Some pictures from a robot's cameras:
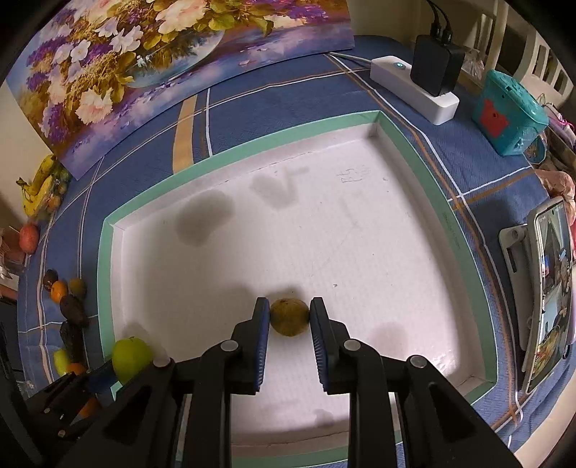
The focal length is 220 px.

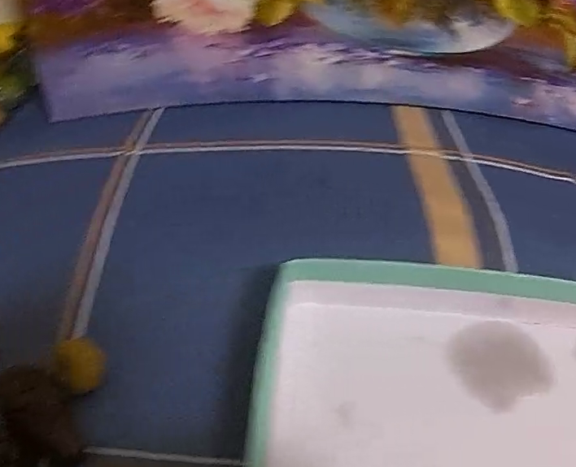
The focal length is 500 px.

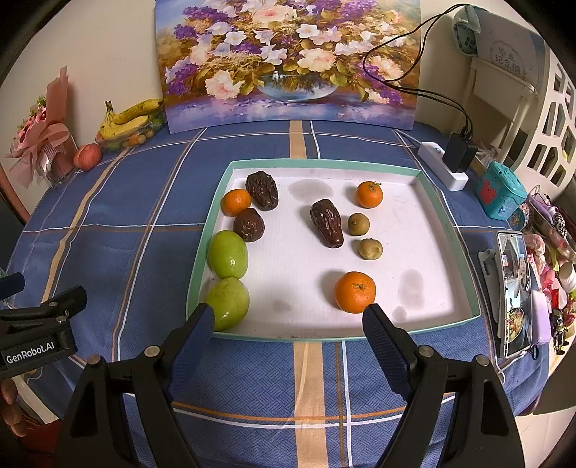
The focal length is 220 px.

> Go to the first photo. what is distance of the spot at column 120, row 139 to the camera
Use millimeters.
I'd say 274 millimeters.
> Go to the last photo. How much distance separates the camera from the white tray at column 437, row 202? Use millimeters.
It's 250 millimeters away.
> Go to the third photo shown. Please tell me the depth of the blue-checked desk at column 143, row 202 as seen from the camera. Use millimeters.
Somewhere near 296 millimeters.
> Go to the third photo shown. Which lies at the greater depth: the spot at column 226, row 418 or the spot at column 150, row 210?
That's the spot at column 150, row 210.
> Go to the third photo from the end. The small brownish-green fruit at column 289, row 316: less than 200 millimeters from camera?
yes
